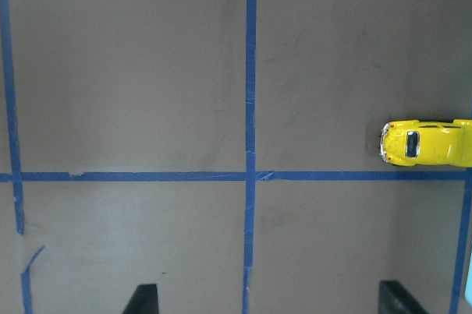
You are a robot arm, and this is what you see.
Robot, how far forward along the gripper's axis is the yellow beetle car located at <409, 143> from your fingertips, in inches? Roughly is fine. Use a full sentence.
The forward distance from the fingertips along the tool axis to the yellow beetle car located at <409, 143> is 8 in.
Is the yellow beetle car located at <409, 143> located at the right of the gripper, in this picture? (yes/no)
yes
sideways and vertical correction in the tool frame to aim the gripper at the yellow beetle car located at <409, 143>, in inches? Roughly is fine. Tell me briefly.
Go 6 in right and 2 in up.
